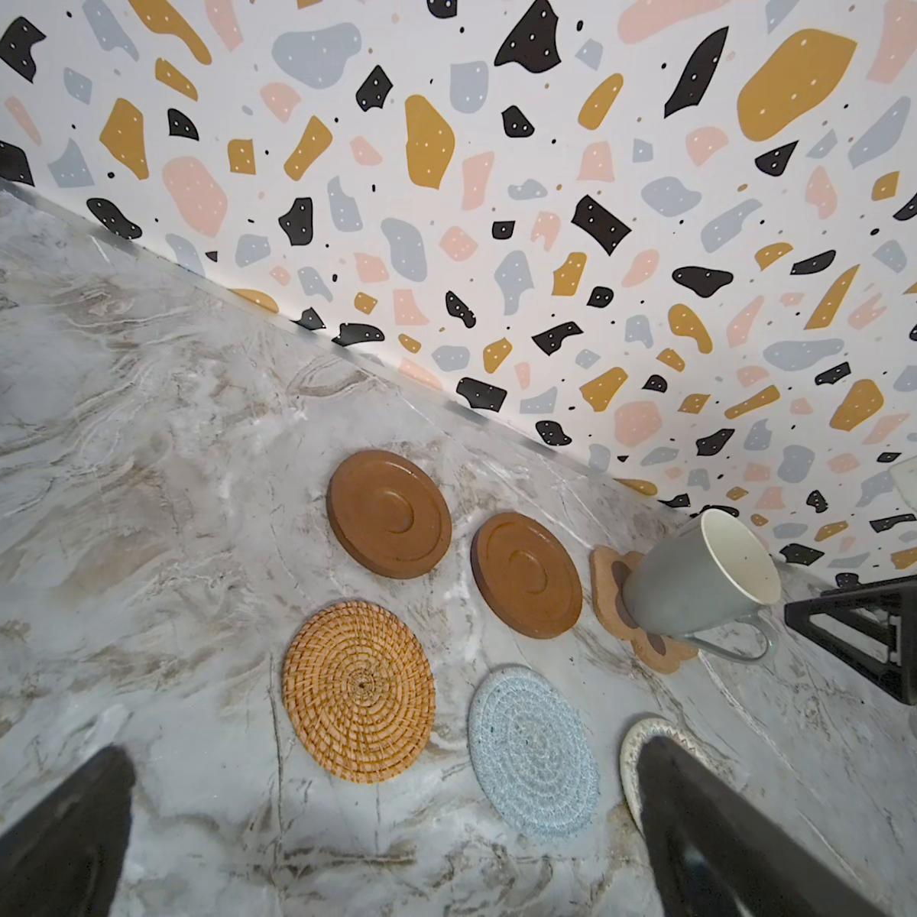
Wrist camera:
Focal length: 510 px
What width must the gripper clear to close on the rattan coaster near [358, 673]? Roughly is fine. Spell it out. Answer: One hundred two millimetres
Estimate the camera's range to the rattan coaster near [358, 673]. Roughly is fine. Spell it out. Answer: Three hundred forty-two millimetres
